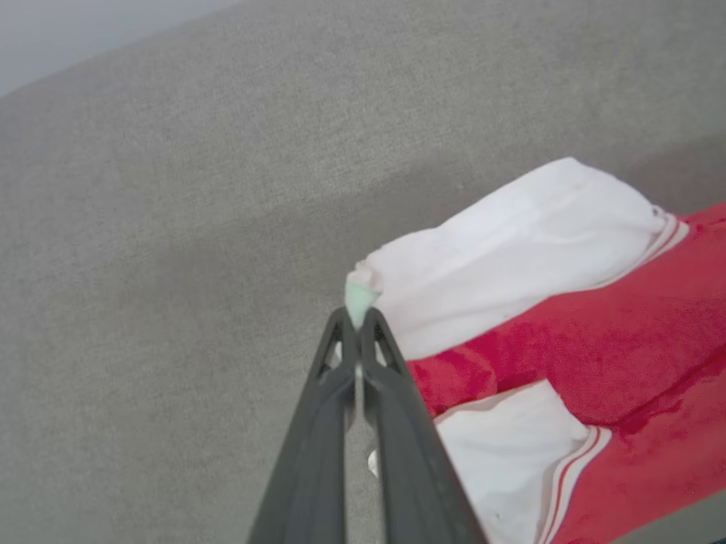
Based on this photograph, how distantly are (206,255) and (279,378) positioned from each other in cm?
10.1

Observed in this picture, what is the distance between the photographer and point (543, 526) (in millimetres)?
232

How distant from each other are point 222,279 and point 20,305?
164 millimetres

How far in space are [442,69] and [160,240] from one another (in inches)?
9.50

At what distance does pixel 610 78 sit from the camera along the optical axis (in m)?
0.258

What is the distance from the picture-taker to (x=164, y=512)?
0.253 m

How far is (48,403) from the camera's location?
262 millimetres

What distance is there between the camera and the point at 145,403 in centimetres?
25.6

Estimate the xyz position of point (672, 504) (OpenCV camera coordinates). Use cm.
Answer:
(20.5, 15.4, 23.7)

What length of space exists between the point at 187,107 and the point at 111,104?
6.6cm

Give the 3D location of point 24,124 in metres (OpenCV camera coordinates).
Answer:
(-0.280, -0.122, 0.286)

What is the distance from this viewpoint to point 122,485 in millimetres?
255

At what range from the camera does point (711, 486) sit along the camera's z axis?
236 millimetres

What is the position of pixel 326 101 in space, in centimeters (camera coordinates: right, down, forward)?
(-2.7, -12.6, 26.7)

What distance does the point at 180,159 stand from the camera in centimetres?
26.9

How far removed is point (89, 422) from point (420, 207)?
281 millimetres

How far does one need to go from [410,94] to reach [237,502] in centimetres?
31.1

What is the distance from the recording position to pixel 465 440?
23.2cm
